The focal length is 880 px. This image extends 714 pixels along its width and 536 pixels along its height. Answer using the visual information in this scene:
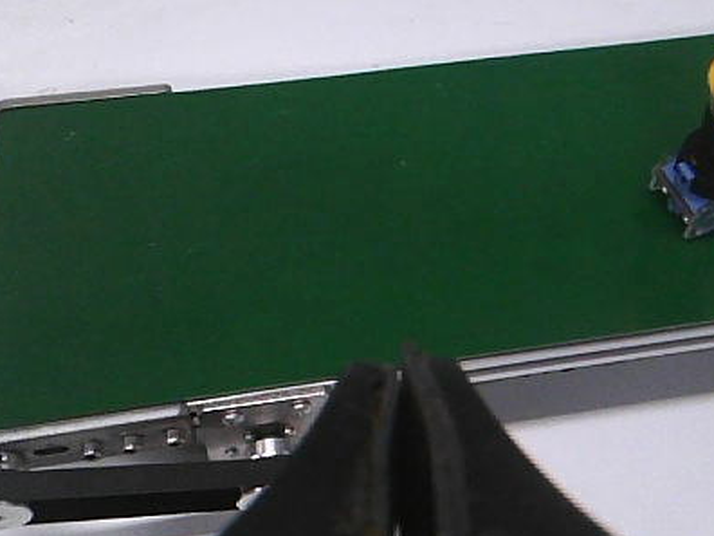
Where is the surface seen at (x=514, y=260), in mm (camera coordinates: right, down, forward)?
(63, -3, 351)

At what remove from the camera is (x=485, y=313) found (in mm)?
339

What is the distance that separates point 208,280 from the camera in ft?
1.138

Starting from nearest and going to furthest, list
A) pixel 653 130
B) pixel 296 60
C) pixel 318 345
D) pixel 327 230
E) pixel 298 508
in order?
pixel 298 508 < pixel 318 345 < pixel 327 230 < pixel 653 130 < pixel 296 60

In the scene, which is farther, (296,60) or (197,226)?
(296,60)

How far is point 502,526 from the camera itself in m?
0.077

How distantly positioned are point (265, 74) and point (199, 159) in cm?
13.4

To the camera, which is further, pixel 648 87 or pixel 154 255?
pixel 648 87

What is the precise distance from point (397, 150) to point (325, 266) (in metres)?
0.066

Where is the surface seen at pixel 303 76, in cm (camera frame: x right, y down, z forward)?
(-3.0, -10.8, 49.4)

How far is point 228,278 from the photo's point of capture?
34.7 centimetres

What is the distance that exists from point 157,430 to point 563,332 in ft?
0.501

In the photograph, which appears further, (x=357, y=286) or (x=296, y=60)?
(x=296, y=60)

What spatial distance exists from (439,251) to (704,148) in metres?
0.108

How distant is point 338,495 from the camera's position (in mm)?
82

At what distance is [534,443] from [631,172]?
124 mm

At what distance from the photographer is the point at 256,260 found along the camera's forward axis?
352mm

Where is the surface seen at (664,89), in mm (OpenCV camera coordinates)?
(141, -82, 398)

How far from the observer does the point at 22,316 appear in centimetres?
33.9

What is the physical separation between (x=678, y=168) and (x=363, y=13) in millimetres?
242

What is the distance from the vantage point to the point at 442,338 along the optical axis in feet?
1.096

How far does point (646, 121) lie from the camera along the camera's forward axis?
0.388 m

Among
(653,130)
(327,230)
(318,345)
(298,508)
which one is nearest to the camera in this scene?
(298,508)
